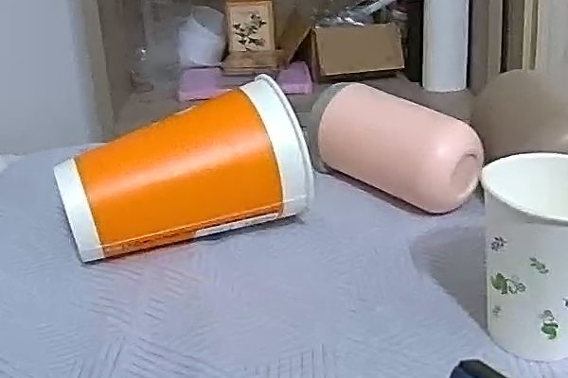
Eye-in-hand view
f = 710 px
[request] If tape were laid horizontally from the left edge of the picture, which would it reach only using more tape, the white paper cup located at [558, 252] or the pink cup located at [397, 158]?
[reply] the white paper cup
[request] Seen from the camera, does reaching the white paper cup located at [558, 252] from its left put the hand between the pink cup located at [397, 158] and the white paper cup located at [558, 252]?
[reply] yes
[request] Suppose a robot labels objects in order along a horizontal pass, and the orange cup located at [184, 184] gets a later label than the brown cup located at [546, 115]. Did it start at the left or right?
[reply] right
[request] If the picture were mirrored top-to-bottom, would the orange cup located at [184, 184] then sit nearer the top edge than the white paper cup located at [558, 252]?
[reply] no
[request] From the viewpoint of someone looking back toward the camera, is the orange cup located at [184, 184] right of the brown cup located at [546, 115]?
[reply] yes
